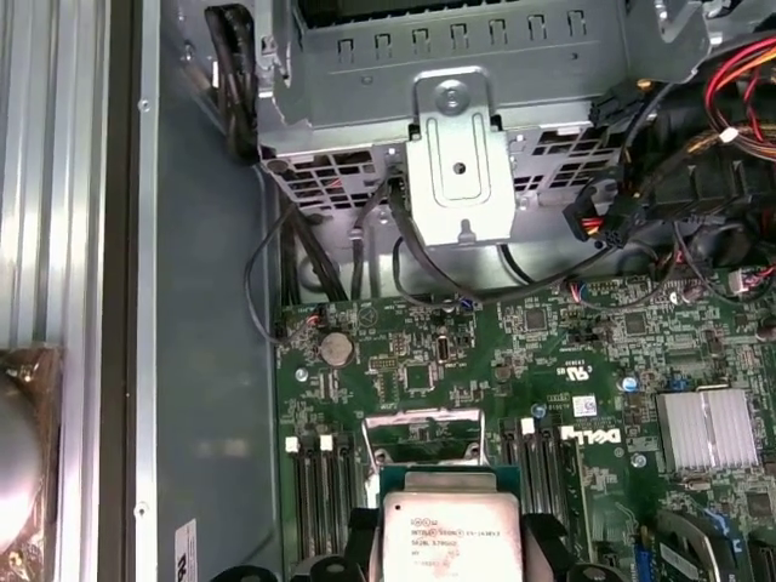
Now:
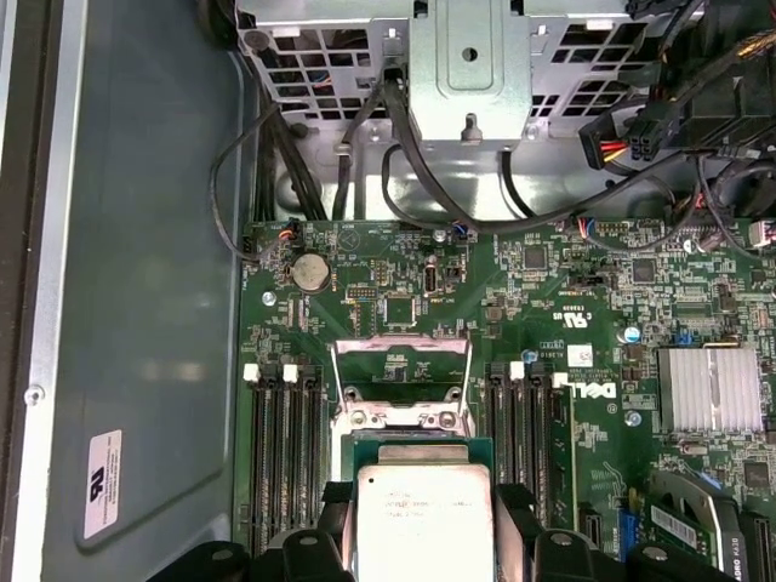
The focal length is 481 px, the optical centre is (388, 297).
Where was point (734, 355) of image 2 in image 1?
[724, 396]
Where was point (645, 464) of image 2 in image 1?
[654, 502]
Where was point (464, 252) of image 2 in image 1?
[472, 320]
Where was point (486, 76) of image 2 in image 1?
[475, 187]
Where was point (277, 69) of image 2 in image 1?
[295, 181]
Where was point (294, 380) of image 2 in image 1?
[329, 448]
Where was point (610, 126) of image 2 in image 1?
[590, 206]
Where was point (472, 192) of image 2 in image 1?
[474, 260]
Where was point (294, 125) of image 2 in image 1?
[310, 215]
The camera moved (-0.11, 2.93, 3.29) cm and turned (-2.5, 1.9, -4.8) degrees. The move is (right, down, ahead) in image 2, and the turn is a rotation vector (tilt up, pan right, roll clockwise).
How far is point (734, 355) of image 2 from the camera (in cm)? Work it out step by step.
Match in image 1: (724, 396)
Lens distortion: small
With the camera's turn undone = (724, 396) rotated by (2.5, -1.9, 4.8) degrees = (690, 399)
Disparity in x = 690 - 734 = -44 px
Pixels from centre = 690 - 388 = 302 px
Depth = (focal length · move right - pixels from centre · move ahead) / disparity = (481 · (-0.11) - 302 · 3.29) / (-44) = (-52.91 - 993.58) / (-44) = -1046.49 / (-44) = 23.8 cm
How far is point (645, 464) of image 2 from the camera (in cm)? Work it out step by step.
Match in image 1: (654, 502)
Lens distortion: small
With the camera's turn undone = (654, 502) rotated by (2.5, -1.9, 4.8) degrees = (613, 494)
Disparity in x = 613 - 645 = -32 px
Pixels from centre = 613 - 388 = 225 px
Depth = (focal length · move right - pixels from centre · move ahead) / disparity = (481 · (-0.11) - 225 · 3.29) / (-32) = (-52.91 - 740.25) / (-32) = -793.16 / (-32) = 24.8 cm
